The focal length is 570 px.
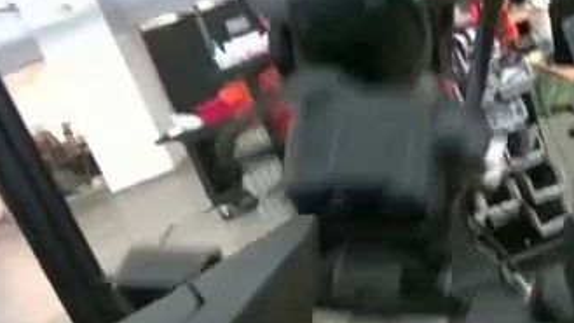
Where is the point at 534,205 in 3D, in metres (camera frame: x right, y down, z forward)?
(0.989, 0.178, 2.138)

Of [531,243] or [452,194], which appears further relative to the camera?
[531,243]

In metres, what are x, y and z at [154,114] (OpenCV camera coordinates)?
(-1.084, -0.400, 4.990)

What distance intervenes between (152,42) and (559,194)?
360.0cm

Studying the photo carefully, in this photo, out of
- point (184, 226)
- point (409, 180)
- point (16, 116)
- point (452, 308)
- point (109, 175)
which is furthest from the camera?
point (109, 175)

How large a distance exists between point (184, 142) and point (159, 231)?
689 mm

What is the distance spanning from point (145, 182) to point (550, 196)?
12.593 feet

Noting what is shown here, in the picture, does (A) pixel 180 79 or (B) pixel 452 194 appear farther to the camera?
(A) pixel 180 79

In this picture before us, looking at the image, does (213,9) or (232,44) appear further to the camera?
(213,9)

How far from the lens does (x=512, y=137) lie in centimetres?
212.0

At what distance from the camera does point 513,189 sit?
2145 mm

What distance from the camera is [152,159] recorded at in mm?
5085

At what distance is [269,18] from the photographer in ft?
0.71

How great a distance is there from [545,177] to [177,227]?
9.846 ft

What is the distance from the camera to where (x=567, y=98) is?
3.65 metres

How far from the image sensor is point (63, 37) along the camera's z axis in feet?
16.14

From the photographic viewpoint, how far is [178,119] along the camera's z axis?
4.71 meters

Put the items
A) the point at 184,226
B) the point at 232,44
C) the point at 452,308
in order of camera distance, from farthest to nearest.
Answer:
the point at 184,226, the point at 232,44, the point at 452,308

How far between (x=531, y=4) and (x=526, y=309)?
2.29m

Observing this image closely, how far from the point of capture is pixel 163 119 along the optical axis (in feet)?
16.39

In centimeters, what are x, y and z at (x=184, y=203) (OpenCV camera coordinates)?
(-80.0, 33.4, 477.0)

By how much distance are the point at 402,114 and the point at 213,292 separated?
0.355 ft

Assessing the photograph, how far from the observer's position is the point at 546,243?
214.0 cm
